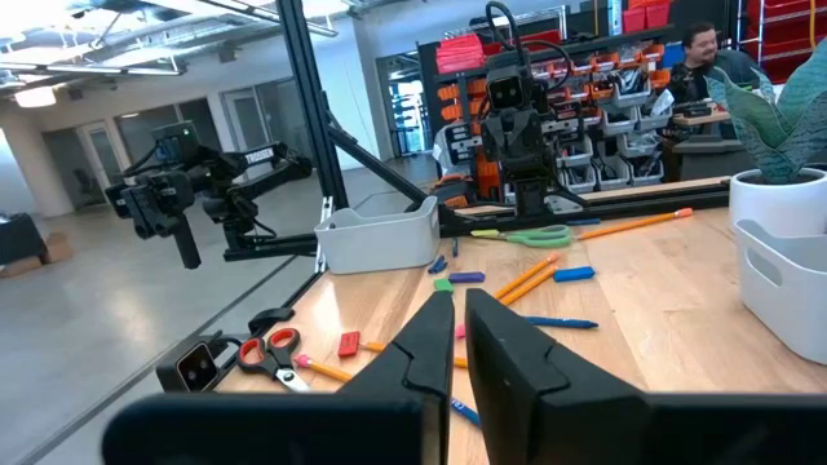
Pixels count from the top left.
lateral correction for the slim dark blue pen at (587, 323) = right
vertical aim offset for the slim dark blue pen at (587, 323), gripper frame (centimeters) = down 17.6
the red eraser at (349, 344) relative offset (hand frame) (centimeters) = left 8.5, down 22.4, forward 29.9
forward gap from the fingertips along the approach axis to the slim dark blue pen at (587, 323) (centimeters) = 26.6
